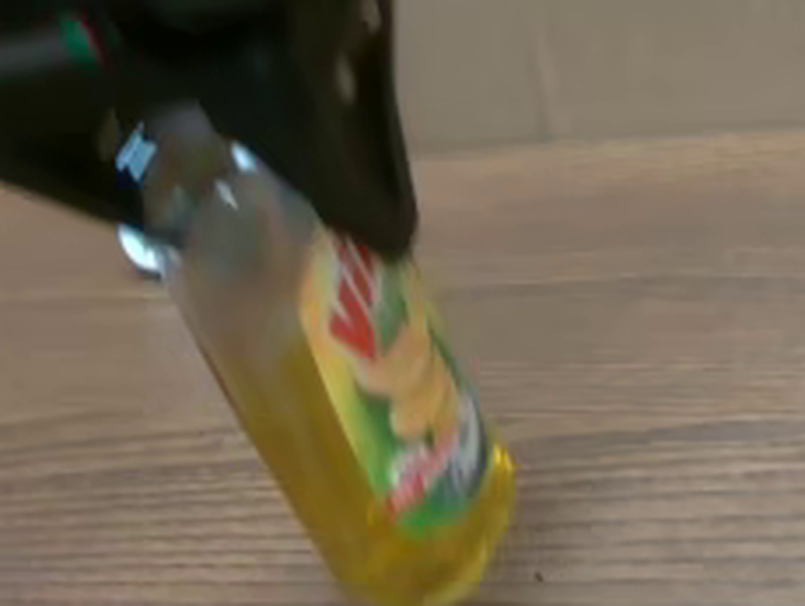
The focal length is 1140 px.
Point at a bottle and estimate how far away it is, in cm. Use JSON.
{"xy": [313, 320], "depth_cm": 24.3}
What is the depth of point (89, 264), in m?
0.615
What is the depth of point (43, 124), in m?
0.207
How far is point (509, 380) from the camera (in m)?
0.448
